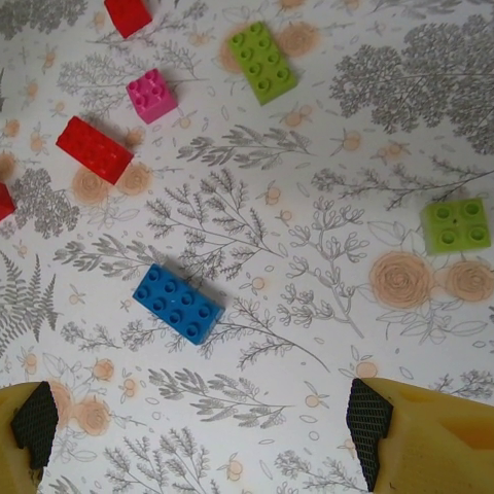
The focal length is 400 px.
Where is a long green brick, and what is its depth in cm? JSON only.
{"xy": [262, 62], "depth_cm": 31.6}
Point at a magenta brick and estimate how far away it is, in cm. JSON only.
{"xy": [151, 95], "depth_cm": 33.1}
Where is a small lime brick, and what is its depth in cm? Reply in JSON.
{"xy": [456, 226], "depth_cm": 24.9}
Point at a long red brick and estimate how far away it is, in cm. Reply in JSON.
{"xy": [94, 150], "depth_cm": 34.0}
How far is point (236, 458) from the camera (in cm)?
28.7
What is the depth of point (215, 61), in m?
0.340
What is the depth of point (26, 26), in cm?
41.4
